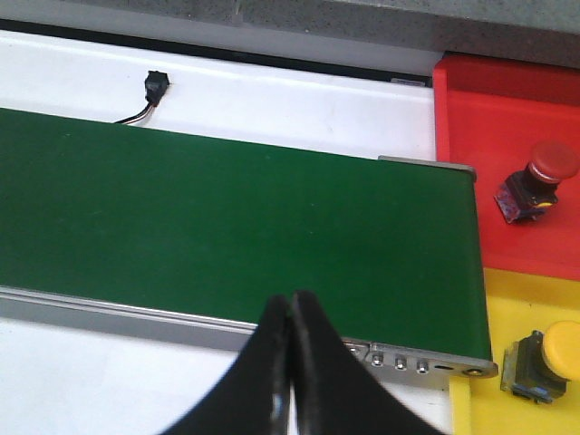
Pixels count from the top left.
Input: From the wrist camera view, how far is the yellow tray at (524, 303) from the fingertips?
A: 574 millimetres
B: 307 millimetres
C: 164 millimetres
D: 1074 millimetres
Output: B
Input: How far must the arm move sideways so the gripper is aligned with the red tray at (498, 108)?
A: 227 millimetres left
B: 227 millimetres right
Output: B
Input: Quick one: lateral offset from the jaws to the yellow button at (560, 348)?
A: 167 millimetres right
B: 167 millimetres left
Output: A
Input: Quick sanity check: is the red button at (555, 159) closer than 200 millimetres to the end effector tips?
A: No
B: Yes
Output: A
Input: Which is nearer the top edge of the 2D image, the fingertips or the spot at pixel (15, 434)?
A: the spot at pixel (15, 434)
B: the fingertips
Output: B
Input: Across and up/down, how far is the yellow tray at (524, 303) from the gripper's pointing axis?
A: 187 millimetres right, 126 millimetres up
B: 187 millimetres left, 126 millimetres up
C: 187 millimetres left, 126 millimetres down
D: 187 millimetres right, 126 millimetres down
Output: D
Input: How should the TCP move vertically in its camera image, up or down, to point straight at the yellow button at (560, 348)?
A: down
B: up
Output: A
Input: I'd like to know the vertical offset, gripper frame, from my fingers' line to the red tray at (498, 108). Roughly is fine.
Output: 2 millimetres up
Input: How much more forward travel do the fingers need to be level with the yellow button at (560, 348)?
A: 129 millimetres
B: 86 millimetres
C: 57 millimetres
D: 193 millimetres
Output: A
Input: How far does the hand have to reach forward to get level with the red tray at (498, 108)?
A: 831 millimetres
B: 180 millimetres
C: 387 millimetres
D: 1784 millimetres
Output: C
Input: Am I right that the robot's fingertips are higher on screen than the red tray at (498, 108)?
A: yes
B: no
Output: B
